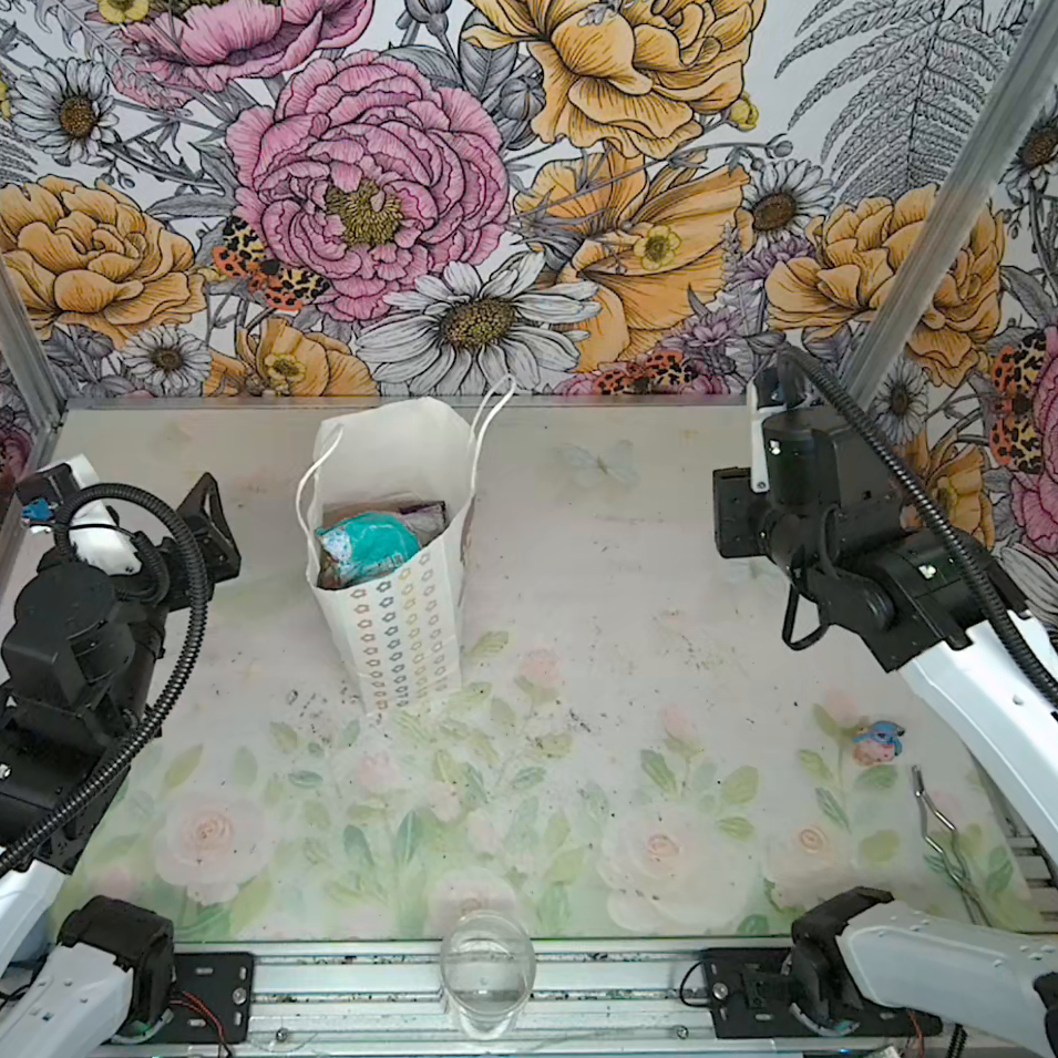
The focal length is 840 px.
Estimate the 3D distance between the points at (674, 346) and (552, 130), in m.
0.38
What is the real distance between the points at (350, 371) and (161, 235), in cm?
32.4
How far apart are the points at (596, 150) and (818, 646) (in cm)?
64.2
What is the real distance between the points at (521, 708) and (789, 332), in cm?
66.9
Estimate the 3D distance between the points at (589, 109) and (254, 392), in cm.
61.9
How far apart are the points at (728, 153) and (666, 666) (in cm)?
60.4
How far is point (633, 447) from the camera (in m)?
1.20
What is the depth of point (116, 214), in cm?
104.0
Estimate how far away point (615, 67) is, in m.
0.91
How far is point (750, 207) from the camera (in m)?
1.04
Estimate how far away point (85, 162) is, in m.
0.99
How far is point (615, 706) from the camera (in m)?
0.94
